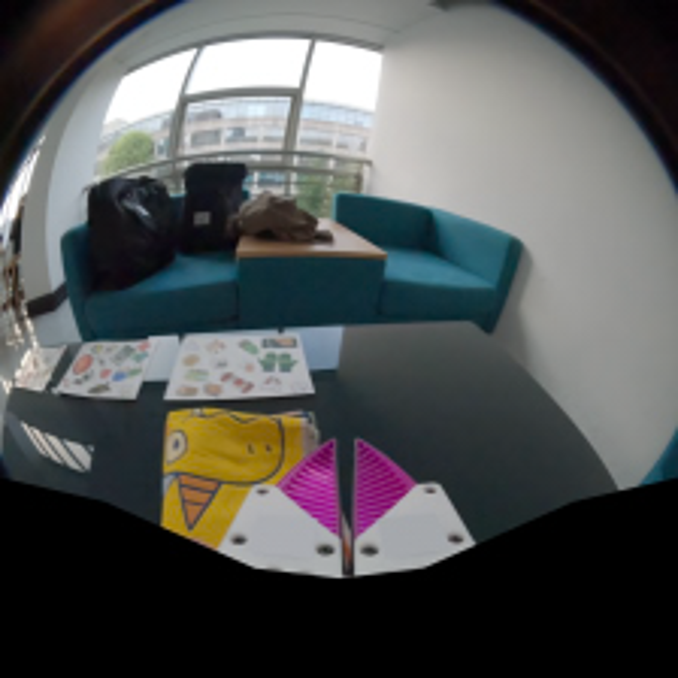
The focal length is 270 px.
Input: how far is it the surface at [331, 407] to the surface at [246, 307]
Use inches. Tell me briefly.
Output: Roughly 20.8 inches.
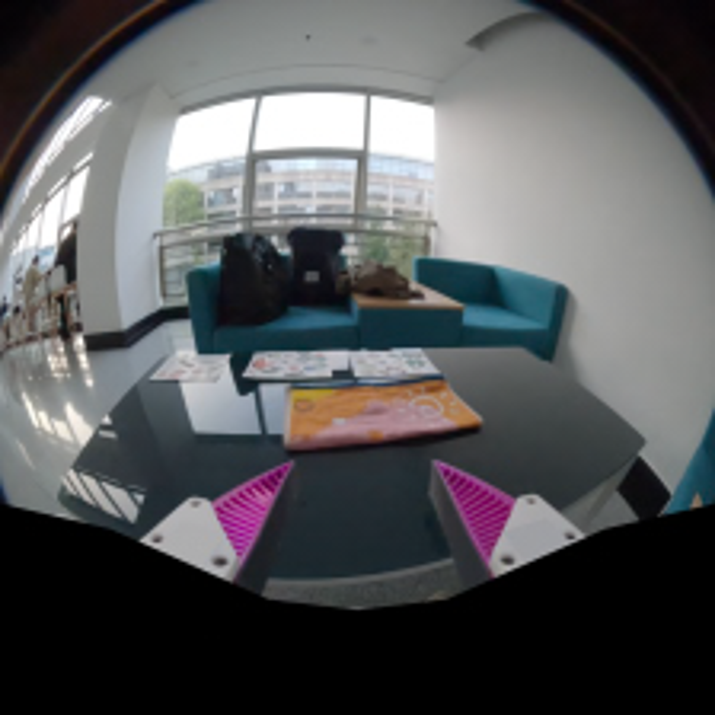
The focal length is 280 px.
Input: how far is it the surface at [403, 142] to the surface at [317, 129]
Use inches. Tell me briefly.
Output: Roughly 39.6 inches.
